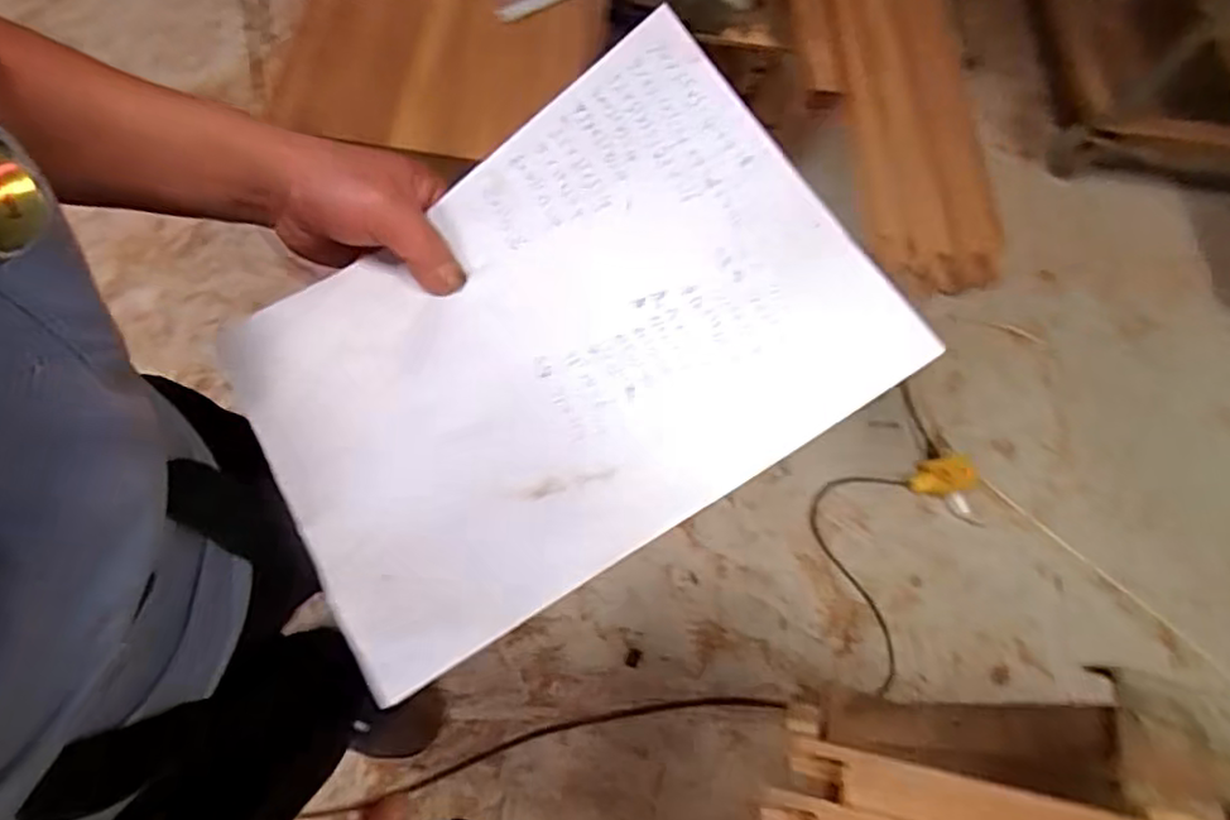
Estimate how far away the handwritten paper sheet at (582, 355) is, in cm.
35.7
